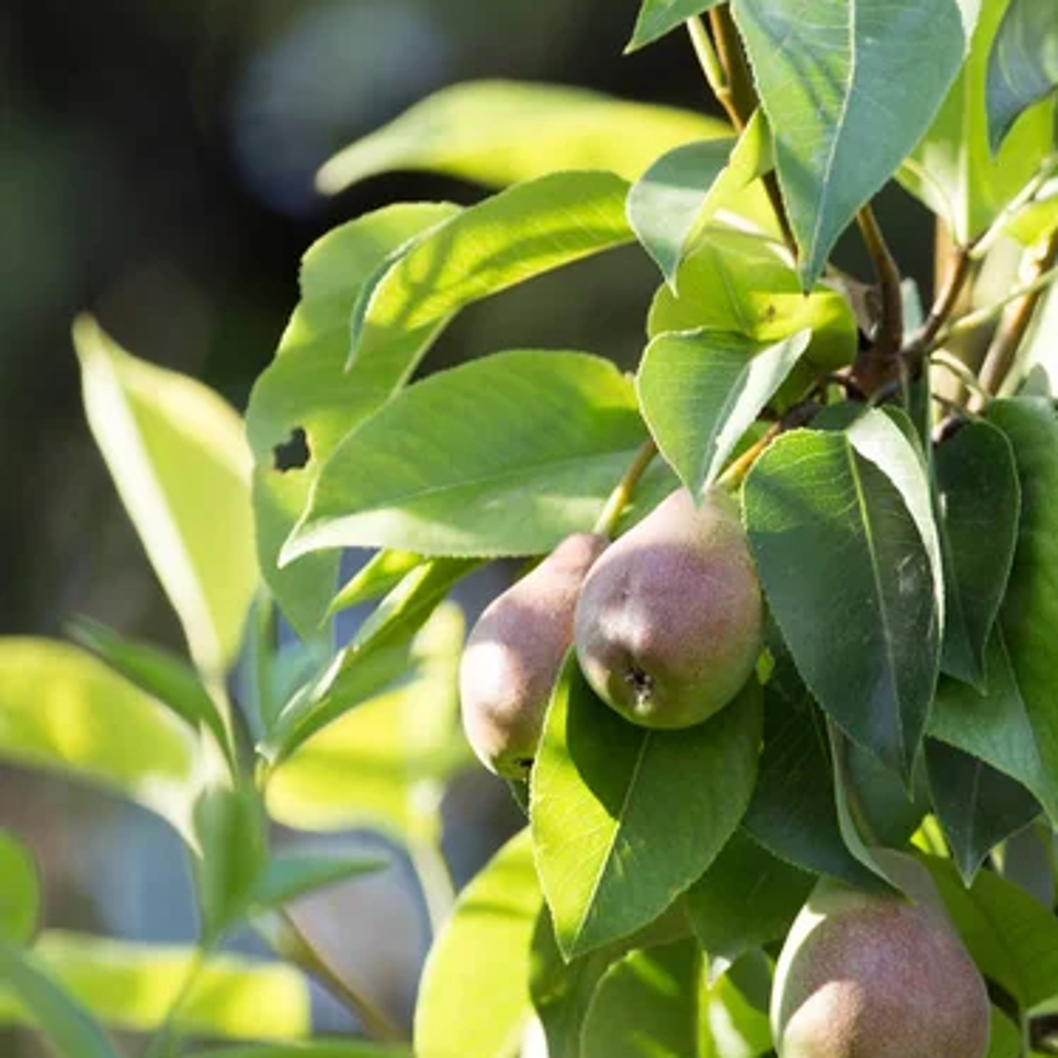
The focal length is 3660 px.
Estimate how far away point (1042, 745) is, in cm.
83.5
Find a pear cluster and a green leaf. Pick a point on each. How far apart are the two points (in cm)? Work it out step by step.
Pear cluster: pixel (620, 629), depth ≈ 82.1 cm
Green leaf: pixel (1031, 626), depth ≈ 84.6 cm
Gap in the image plane ≈ 9.4 cm
Depth gap = 84.6 - 82.1 = 2.5 cm
Straight-line distance = sqrt(gap in the image plane^2 + depth gap^2) = sqrt(9.4^2 + 2.5^2) = 9.7 cm
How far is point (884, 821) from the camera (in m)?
0.871
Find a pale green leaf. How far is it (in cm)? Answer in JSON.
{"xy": [519, 137], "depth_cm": 100.1}
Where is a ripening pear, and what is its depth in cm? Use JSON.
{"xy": [878, 1011], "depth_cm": 83.8}
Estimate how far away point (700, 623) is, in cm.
83.0
